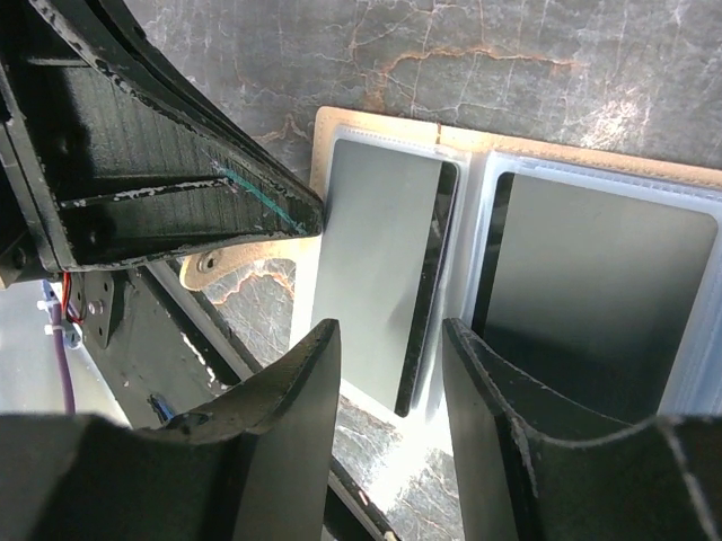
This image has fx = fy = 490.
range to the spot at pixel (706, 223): 9.8 cm
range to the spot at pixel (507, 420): 7.0 cm
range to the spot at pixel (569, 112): 12.1 cm
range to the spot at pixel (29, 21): 13.2 cm
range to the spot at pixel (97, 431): 3.5 cm
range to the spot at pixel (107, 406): 38.9 cm
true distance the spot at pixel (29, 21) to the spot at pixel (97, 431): 14.0 cm
